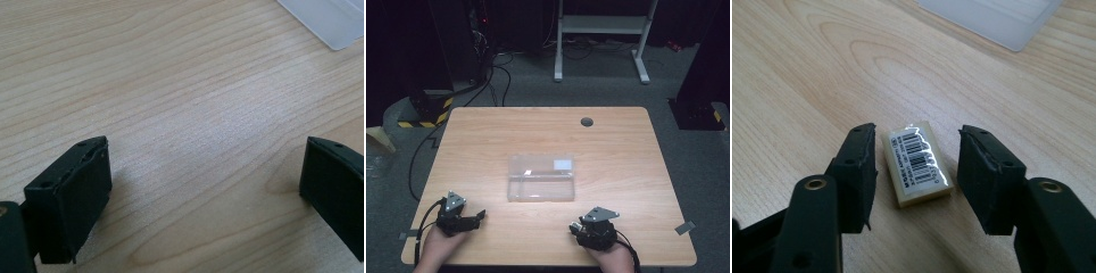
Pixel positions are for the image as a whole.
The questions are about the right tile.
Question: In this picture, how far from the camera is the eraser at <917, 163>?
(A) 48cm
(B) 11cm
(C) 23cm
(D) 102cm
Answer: B

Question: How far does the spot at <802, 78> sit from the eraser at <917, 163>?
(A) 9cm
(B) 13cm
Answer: A

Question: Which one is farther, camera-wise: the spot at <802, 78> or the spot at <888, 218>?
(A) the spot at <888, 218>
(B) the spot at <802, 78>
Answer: B

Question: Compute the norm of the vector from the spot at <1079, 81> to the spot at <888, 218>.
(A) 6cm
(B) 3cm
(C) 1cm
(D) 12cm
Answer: D

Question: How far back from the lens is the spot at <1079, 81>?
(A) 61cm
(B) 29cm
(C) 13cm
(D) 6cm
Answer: C

